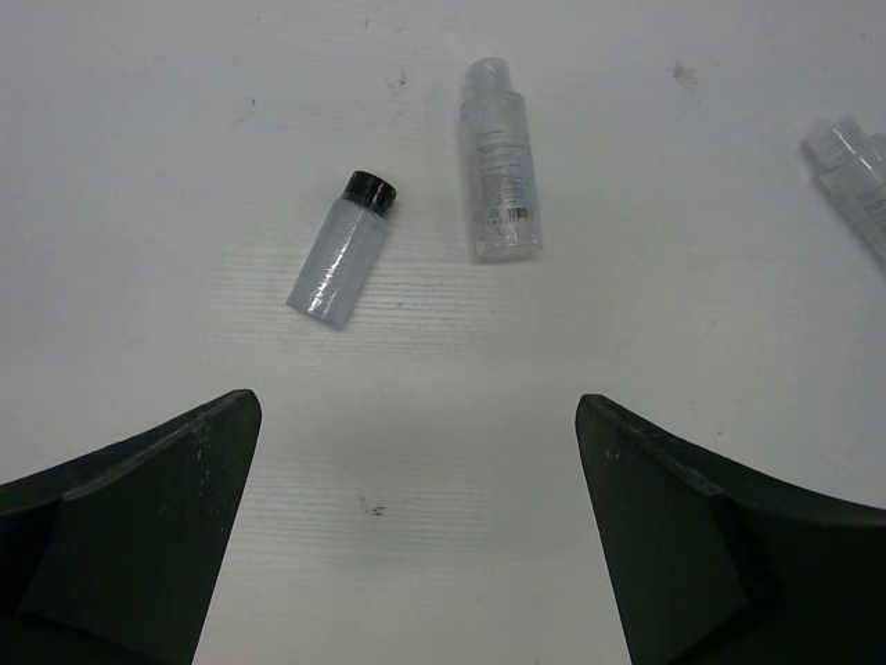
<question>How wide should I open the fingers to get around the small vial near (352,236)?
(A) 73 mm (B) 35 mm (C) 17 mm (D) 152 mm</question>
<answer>B</answer>
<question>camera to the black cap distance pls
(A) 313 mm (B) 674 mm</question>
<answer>A</answer>
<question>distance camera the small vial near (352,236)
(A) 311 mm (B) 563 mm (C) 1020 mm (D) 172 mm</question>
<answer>A</answer>
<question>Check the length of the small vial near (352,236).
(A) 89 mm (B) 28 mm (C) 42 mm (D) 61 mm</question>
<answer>A</answer>
